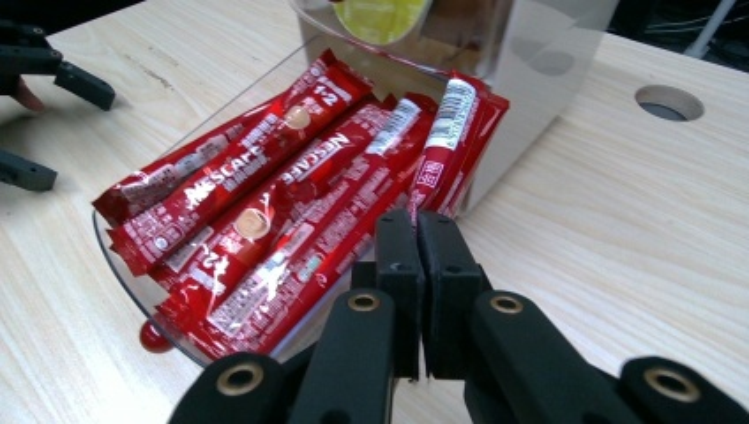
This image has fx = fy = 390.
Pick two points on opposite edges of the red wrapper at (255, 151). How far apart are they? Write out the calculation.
Actual size ~ 14.6 cm
Edge pixels: (122, 257), (354, 74)
Size in pixels = sqrt((354 - 122)**2 + (257 - 74)**2) = 295 px
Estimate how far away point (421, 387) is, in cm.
18.2
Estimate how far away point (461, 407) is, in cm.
17.6
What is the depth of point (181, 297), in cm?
16.4
